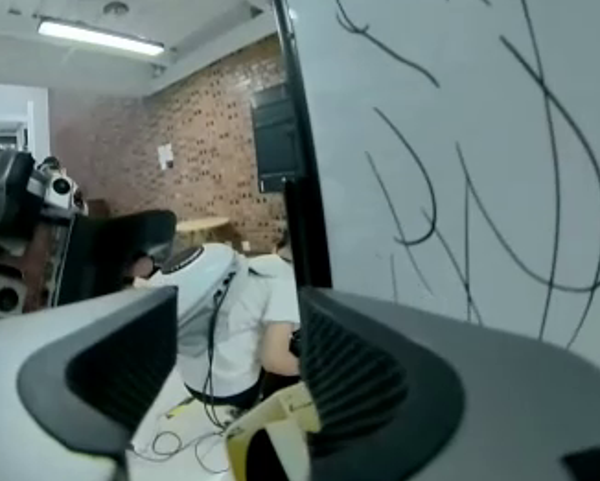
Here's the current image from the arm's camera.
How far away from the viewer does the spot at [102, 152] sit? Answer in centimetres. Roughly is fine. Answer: 404
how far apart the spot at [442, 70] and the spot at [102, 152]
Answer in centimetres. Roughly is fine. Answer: 552
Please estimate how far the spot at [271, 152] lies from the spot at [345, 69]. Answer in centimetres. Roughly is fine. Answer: 168
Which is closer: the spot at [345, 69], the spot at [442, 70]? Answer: spot at [442, 70]
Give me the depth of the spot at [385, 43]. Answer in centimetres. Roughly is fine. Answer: 11
